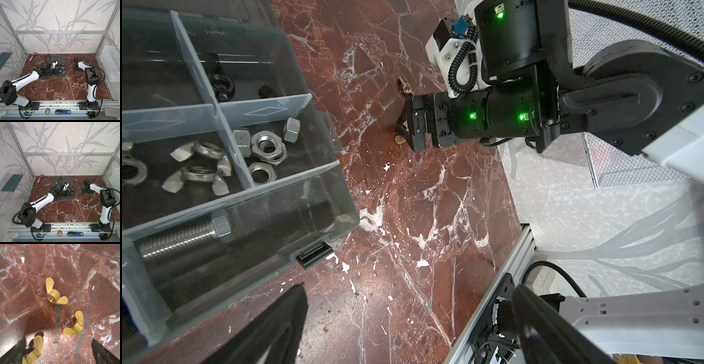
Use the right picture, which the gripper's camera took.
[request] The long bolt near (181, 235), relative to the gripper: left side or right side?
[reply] Left.
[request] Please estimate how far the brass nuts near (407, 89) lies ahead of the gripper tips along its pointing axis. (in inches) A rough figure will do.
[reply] 13in.
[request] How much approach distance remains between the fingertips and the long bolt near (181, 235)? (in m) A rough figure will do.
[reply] 0.06m.
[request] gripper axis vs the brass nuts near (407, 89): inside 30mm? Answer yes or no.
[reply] No.
